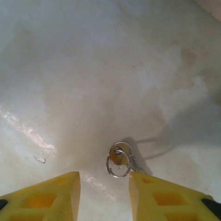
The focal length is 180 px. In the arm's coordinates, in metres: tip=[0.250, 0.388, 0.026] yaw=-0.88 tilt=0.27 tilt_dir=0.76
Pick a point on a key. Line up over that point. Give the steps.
Key: at (118, 157)
Going straight down, the gripper lands at: (105, 165)
Error right in the image ~ 0.009 m
Error up in the image ~ 0.006 m
Image right, in the arm's axes = (cos(yaw), sin(yaw)) = (cos(-0.88), sin(-0.88)) = (0.637, -0.771)
Image up, in the arm's axes = (-sin(yaw), cos(yaw)) = (0.771, 0.637)
Move = error right * image right + error up * image up = 0.009 * (0.637, -0.771) + 0.006 * (0.771, 0.637) = (0.010, -0.003) m
New position = tip + move = (0.250, 0.388) + (0.010, -0.003) = (0.260, 0.385) m
Length of the move = sqrt(0.010**2 + (-0.003)**2) = 0.010 m
Already lined up (within 0.02 m)? 0.010 < 0.02, so yes
